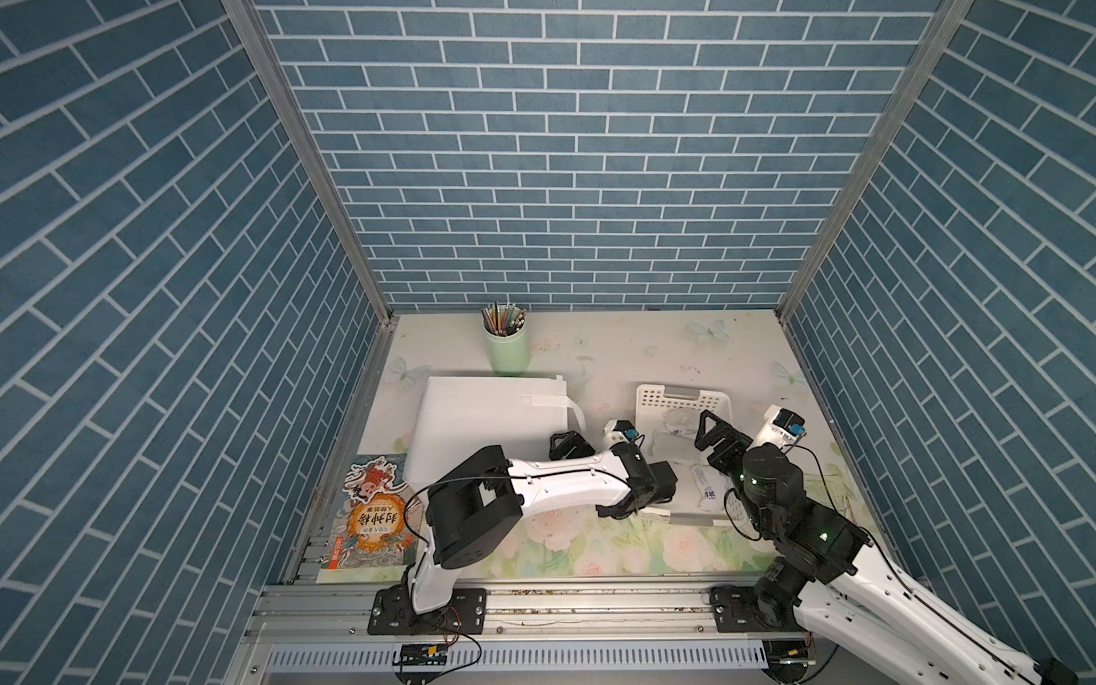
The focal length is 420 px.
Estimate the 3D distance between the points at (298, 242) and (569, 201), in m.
0.594
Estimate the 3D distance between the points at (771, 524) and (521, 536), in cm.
47.4
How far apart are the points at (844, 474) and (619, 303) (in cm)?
69.8
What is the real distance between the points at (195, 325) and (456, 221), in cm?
57.7
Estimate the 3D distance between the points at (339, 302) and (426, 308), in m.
0.266
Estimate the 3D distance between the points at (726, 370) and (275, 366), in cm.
102.5
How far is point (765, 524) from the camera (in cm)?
58.5
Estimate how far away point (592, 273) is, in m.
1.169
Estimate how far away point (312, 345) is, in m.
0.930
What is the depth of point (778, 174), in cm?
95.3
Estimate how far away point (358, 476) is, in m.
0.899
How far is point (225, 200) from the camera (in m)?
0.689
